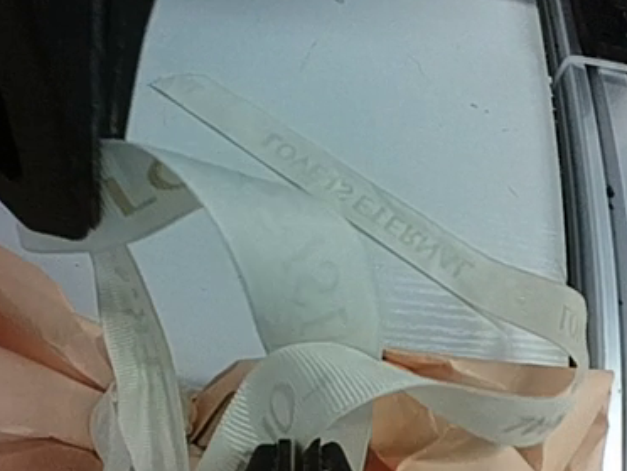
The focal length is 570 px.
1. the depth at point x=523, y=205? Tell me briefly.
Close to 0.268 metres.
2. Checking: how far is point x=231, y=120 from my camera right now? Tell me briefly.
It's roughly 0.282 metres from the lens.
3. I'm trying to figure out if point x=85, y=436 or point x=160, y=92 is closer to the camera. Which? Tell me briefly.
point x=85, y=436
4. How much distance separates the camera from point x=373, y=78? Tell me briefly.
I'd estimate 0.300 metres.
5. Does point x=513, y=90 fall at a range of less than 0.5 metres from the camera?
yes
6. For this image, is point x=531, y=164 less than 0.7 metres away from the camera?
yes
7. How far off is point x=523, y=205 from point x=513, y=90? Tell me briefly.
Best guess: 0.076 metres.
